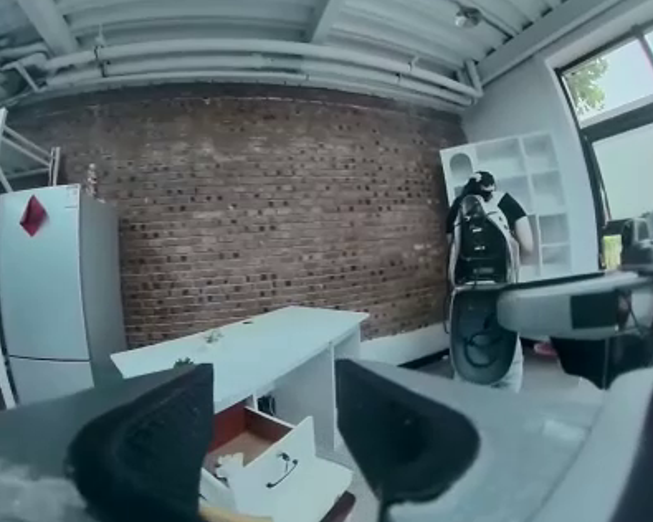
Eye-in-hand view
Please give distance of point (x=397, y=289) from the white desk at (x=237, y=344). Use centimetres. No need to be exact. 147
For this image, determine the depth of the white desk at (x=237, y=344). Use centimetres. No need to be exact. 102
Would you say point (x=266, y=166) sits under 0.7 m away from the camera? No
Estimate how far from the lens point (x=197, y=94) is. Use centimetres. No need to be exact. 145
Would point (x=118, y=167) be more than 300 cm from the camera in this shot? No
